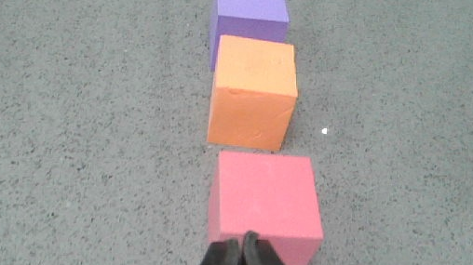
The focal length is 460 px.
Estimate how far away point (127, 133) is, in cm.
36.1
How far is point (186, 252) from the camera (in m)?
0.304
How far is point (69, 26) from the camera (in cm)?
43.1
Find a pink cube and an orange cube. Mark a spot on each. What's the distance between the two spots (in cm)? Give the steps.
Pink cube: pixel (263, 194), depth ≈ 27.0 cm
Orange cube: pixel (253, 90), depth ≈ 32.3 cm
Difference in the image plane ≈ 7.1 cm
Depth difference = 32.3 - 27.0 = 5.3 cm
Total distance = √(difference in the image plane² + depth difference²) = √(7.1² + 5.3²) = 8.9 cm
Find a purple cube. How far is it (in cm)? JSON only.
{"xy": [250, 6], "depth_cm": 39.1}
